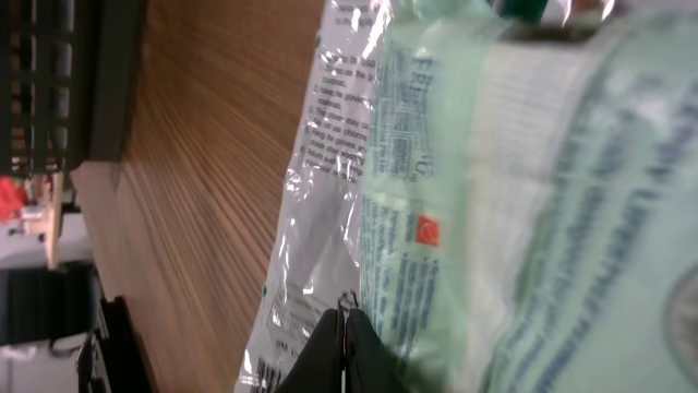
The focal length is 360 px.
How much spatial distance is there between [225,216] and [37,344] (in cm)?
265.5

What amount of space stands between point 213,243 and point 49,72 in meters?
0.219

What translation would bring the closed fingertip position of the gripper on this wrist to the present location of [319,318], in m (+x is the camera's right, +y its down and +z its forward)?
(-0.010, 0.012, 0.042)

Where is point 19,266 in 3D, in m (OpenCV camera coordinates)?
(-1.763, 0.385, 1.893)

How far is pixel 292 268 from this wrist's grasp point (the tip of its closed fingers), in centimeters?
5.7

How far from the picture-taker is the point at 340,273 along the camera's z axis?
0.422ft

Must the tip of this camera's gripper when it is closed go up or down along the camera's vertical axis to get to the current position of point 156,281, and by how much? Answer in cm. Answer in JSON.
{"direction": "down", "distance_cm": 3.4}

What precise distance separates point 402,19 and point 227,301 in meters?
0.166

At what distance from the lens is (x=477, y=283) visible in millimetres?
87

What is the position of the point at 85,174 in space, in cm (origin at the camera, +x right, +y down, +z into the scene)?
(-37.5, -3.1, 50.6)

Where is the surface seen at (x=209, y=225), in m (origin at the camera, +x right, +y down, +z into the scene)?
(-0.081, 0.018, 0.211)

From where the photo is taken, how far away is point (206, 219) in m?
0.215

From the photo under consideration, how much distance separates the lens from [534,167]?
0.078m

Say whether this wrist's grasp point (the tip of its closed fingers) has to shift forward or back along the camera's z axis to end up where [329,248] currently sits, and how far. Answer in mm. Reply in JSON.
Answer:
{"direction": "forward", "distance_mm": 38}

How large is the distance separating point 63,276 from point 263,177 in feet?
7.766

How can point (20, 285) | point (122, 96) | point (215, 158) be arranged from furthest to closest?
point (20, 285), point (122, 96), point (215, 158)

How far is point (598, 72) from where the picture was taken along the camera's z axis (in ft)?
0.228

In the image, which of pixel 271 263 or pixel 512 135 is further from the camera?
pixel 271 263

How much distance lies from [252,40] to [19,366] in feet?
8.848

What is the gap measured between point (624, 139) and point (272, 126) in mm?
131

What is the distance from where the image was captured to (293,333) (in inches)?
5.78

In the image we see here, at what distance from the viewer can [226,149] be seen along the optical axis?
0.640ft

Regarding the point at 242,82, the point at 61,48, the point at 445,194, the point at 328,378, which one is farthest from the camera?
the point at 61,48

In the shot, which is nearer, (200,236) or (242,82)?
(242,82)

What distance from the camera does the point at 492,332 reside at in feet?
0.279

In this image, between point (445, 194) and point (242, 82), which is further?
point (242, 82)

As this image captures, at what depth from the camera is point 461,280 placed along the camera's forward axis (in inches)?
3.51
